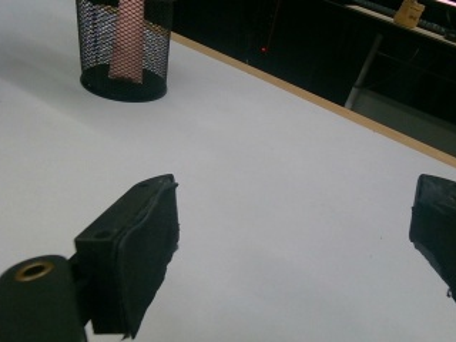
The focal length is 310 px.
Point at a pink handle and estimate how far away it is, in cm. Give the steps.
Location: (130, 43)
Opposite edges: (114, 39), (142, 41)
Span in pixels = √((142 − 114)² + (41 − 39)²) = 28 px
Real span ≈ 2.3 cm
Distance = focal length × real span ÷ span in pixels = 310 × 2.3 ÷ 28 = 25.5 cm
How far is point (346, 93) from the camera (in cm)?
167.8
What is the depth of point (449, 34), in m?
1.148
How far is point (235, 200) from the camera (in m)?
0.230
